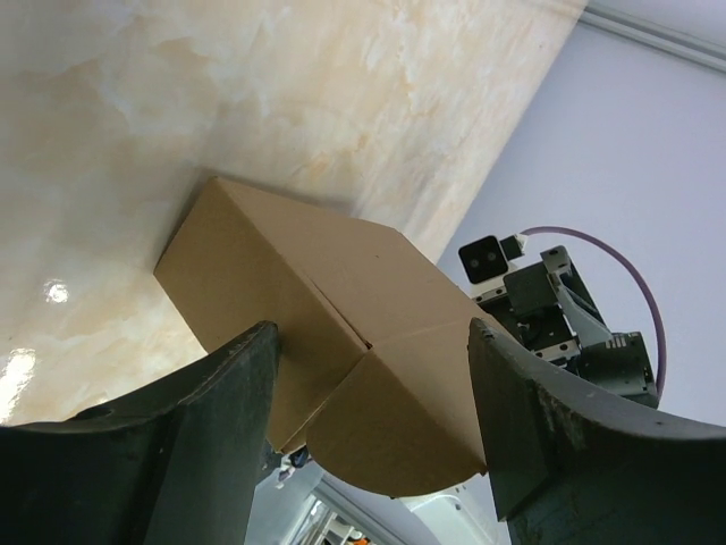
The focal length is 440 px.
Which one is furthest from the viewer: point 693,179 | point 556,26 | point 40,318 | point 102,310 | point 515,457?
point 693,179

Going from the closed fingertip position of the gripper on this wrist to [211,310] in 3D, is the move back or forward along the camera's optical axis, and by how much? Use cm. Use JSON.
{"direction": "forward", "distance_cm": 1.9}

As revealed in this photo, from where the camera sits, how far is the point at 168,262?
0.180 metres

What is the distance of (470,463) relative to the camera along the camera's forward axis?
0.127m

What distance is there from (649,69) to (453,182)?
497 millimetres

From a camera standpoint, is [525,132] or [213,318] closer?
[213,318]

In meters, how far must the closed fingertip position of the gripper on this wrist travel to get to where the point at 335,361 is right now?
0.016

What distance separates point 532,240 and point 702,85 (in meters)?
0.378

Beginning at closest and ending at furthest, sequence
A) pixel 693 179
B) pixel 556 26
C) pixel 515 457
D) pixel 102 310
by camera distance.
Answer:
pixel 515 457
pixel 102 310
pixel 556 26
pixel 693 179

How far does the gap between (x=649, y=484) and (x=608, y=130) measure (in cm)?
86.9

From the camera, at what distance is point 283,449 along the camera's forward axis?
0.150 metres

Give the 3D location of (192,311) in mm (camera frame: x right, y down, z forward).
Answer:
(-69, 15, 172)

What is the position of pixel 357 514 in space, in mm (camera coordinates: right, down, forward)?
(-21, 461, 841)

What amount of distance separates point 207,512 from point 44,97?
0.110m

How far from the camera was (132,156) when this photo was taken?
0.475 ft

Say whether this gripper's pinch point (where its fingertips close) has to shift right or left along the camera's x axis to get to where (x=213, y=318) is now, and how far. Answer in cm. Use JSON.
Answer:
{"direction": "left", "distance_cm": 6.0}

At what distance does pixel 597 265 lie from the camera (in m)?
0.758

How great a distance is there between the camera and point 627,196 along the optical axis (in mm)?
757

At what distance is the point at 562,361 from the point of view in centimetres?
35.3

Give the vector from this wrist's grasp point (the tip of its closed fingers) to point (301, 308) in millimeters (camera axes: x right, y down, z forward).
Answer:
(-24, -7, 2)

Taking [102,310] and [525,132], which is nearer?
[102,310]

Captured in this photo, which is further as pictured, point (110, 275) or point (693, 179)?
point (693, 179)

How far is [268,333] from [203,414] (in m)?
0.051

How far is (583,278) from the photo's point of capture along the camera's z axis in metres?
0.763

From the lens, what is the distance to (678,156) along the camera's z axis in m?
0.742

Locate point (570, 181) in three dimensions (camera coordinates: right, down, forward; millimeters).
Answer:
(359, -164, 786)

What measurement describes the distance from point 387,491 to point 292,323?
0.202ft
